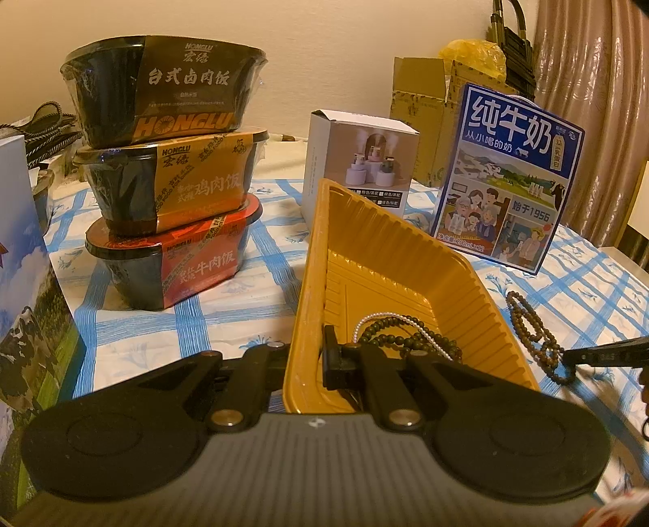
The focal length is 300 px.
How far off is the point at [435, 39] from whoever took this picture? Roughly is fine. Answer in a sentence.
Seen from the camera, the point at [435, 39] lies at a depth of 110 centimeters.
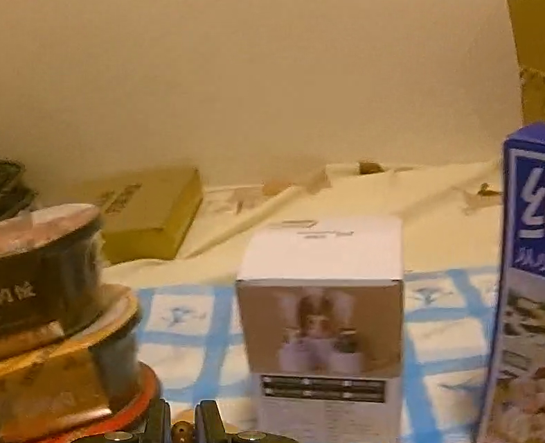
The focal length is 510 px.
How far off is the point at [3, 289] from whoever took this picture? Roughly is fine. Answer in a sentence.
Seen from the camera, the point at [3, 289] lies at a depth of 34 centimeters.
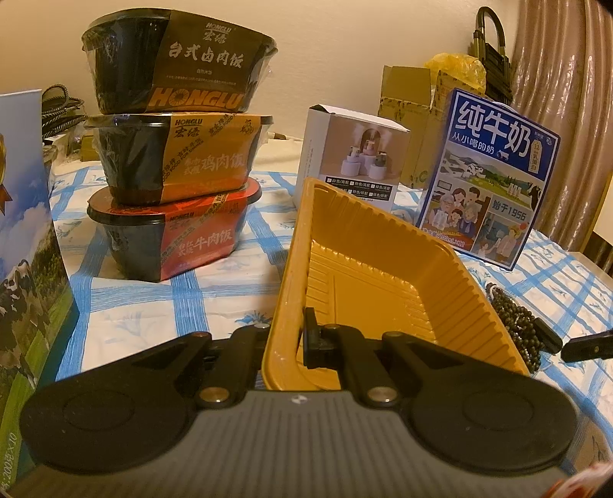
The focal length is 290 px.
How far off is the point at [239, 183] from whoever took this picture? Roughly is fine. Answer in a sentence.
Seen from the camera, the point at [239, 183] lies at a depth of 31 centimeters.
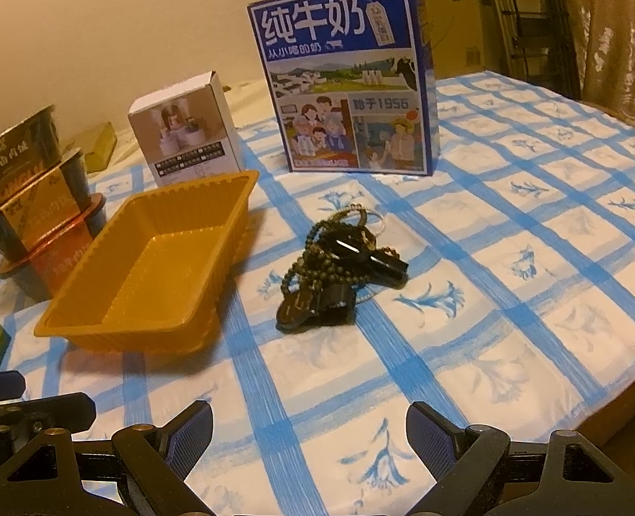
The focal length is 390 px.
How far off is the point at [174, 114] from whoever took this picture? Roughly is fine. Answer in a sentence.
Seen from the camera, the point at [174, 114] lies at a depth of 53 centimeters.
